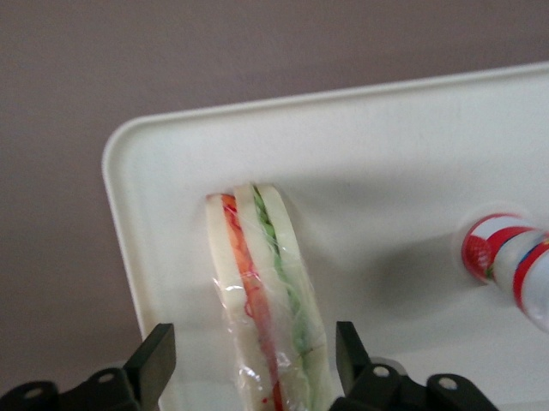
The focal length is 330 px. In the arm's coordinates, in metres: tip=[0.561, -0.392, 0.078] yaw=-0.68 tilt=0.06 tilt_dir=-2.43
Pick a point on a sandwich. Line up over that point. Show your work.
Sandwich: pixel (267, 292)
Where the gripper would land: (253, 312)
Error right in the picture ~ 0.007 m
Error up in the picture ~ 0.008 m
Picture right, in the arm's axes = (cos(yaw), sin(yaw)) = (cos(-0.68), sin(-0.68)) = (0.778, -0.629)
Picture up, in the arm's axes = (-sin(yaw), cos(yaw)) = (0.629, 0.778)
Move = error right * picture right + error up * picture up = 0.007 * (0.778, -0.629) + 0.008 * (0.629, 0.778) = (0.010, 0.002) m
Target = tip + move = (0.561, -0.392) + (0.010, 0.002) = (0.571, -0.390) m
Length of the move = sqrt(0.010**2 + 0.002**2) = 0.010 m
Lined up before the move (within 0.02 m)? 0.010 < 0.02, so yes
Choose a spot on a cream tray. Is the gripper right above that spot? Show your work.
Cream tray: pixel (386, 154)
Where the gripper would land: (253, 312)
Error right in the picture ~ 0.084 m
Error up in the picture ~ 0.074 m
Picture right, in the arm's axes = (cos(yaw), sin(yaw)) = (cos(-0.68), sin(-0.68)) = (0.778, -0.629)
Picture up, in the arm's axes = (-sin(yaw), cos(yaw)) = (0.629, 0.778)
Move = error right * picture right + error up * picture up = 0.084 * (0.778, -0.629) + 0.074 * (0.629, 0.778) = (0.112, 0.005) m
Target = tip + move = (0.561, -0.392) + (0.112, 0.005) = (0.673, -0.387) m
Length of the move = sqrt(0.112**2 + 0.005**2) = 0.112 m
Lined up (within 0.02 m)? 0.112 >= 0.02, so no
